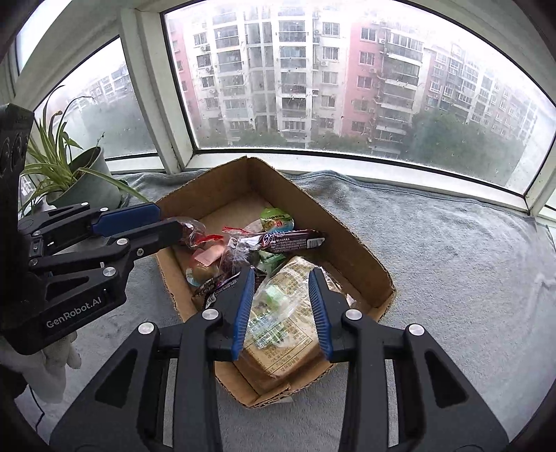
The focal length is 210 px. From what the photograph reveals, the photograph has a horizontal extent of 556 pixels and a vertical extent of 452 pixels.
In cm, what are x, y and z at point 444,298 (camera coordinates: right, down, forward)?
(21.3, 10.0, 20.0)

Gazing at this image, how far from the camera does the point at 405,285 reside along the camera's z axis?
0.221m

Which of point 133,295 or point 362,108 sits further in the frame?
point 362,108

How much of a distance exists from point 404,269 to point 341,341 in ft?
0.705

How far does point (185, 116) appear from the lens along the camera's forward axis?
320 mm

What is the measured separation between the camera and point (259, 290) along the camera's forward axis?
0.634ft

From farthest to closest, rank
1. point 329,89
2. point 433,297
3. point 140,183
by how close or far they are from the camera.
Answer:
point 140,183, point 329,89, point 433,297

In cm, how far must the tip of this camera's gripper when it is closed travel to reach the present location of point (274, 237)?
8.4

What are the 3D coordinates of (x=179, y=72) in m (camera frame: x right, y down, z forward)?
(-0.162, -0.239, 0.259)

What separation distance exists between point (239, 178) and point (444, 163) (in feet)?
1.232

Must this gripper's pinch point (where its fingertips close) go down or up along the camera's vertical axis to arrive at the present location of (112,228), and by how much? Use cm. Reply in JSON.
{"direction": "up", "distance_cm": 3.0}

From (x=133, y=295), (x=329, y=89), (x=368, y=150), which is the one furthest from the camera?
(x=368, y=150)

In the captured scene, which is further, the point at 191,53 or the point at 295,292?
the point at 191,53

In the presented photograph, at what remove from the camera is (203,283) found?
224mm

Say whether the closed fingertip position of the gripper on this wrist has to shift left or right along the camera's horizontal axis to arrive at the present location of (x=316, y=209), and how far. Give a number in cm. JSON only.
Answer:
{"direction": "right", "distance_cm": 3.9}

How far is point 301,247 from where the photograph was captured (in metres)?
0.221

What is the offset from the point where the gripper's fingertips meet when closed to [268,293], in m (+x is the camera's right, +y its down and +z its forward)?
(-0.011, 0.031, 0.058)

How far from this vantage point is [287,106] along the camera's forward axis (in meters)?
0.298

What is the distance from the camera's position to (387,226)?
27.8 cm

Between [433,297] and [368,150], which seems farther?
[368,150]

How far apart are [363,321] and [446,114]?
1.184ft

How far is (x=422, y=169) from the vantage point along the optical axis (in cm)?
32.7

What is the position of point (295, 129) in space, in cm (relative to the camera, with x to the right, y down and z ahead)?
(2.6, -14.8, 32.8)

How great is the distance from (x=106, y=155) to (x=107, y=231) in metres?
0.479

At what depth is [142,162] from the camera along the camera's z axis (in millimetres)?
393

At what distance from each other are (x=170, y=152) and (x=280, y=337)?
341mm

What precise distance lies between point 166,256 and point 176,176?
187 mm
